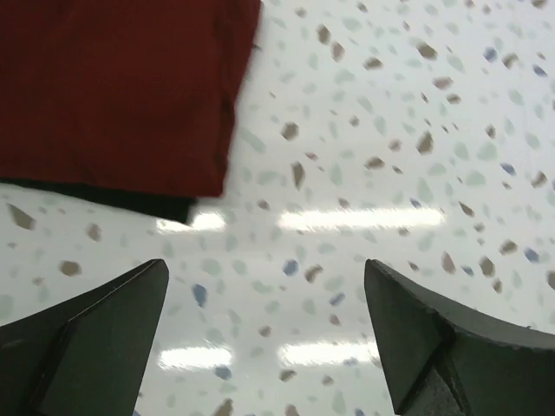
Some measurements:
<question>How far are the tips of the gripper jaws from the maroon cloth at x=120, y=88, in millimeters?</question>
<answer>About 223 mm</answer>
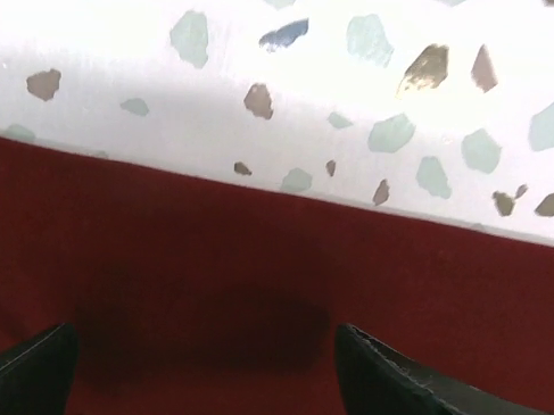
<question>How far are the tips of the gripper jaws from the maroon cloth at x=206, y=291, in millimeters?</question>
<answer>About 16 mm</answer>
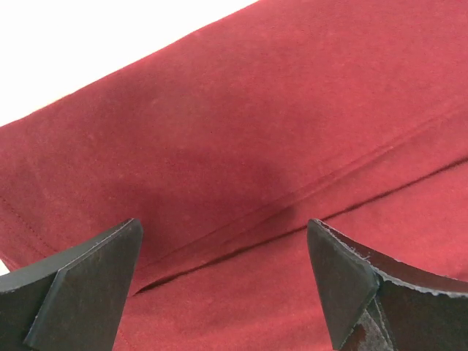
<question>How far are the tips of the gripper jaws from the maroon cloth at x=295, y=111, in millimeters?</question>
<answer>About 71 mm</answer>
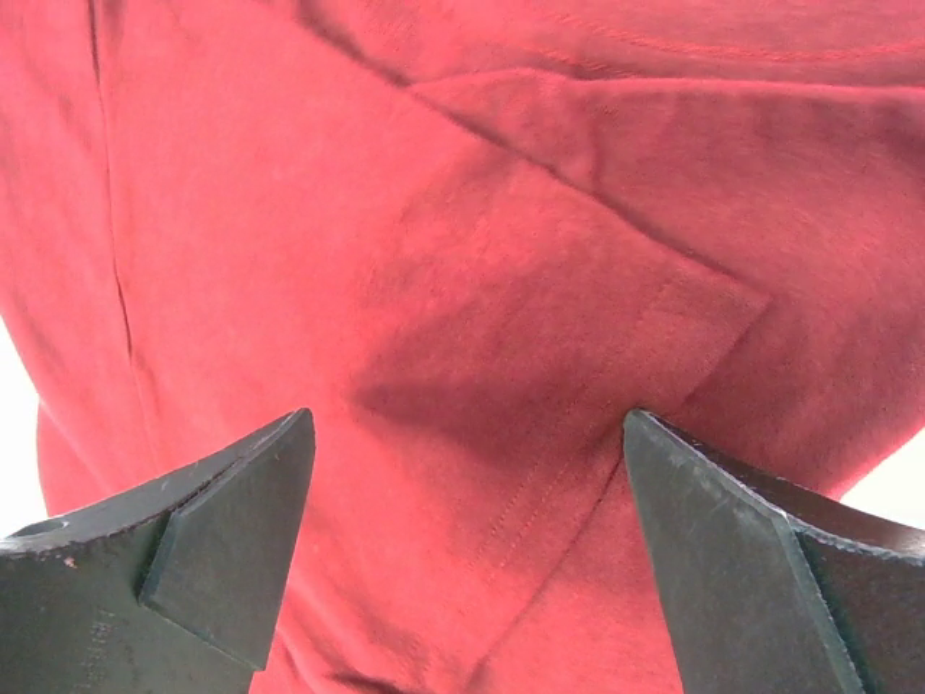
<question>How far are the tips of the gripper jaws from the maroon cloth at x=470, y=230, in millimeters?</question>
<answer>About 50 mm</answer>
